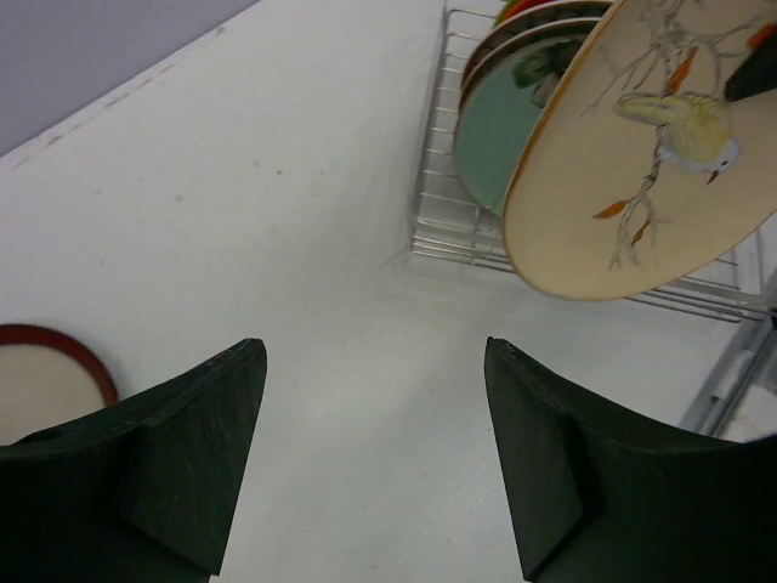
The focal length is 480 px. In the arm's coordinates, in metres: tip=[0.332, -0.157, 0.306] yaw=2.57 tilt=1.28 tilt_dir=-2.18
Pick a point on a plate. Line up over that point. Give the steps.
Plate: at (503, 108)
Where the gripper would land: (347, 444)
Gap right in the image ≈ 0.129 m
Gap up in the image ≈ 0.283 m
Image right, in the arm's axes = (cos(yaw), sin(yaw)) = (cos(2.57), sin(2.57)) = (-0.841, 0.541)
Image up, in the arm's axes = (-sin(yaw), cos(yaw)) = (-0.541, -0.841)
Move = gap right × image right + gap up × image up = 0.129 × (-0.841, 0.541) + 0.283 × (-0.541, -0.841) = (-0.262, -0.168) m
New position = tip + move = (0.332, -0.157) + (-0.262, -0.168) = (0.070, -0.325) m
Distance to move = √((-0.262)² + (-0.168)²) = 0.311 m
Lined up already (within 0.02 m)? 0.311 ≥ 0.02, so no
